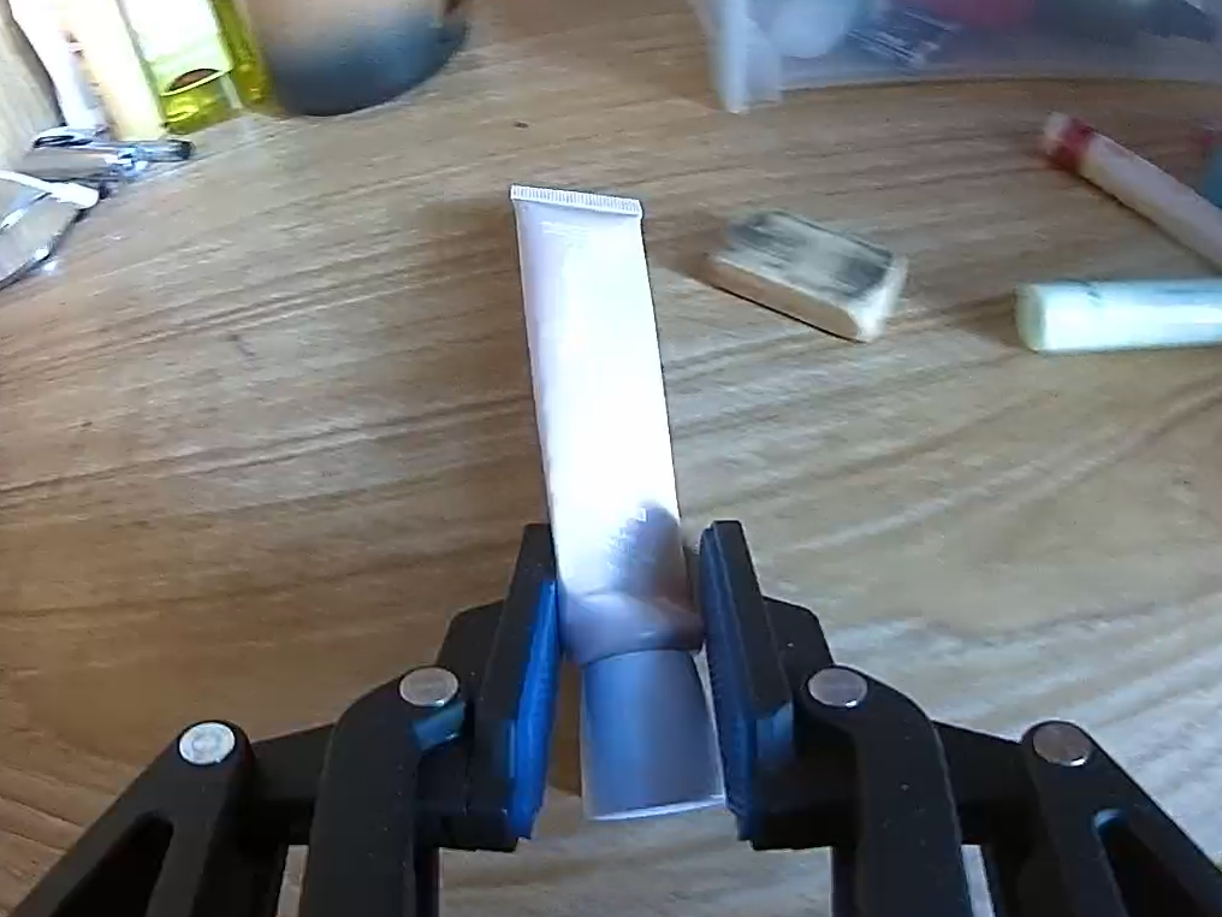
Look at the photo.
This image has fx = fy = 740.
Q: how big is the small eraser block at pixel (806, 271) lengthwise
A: Roughly 4.2 centimetres
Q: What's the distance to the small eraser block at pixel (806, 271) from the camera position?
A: Roughly 16.4 centimetres
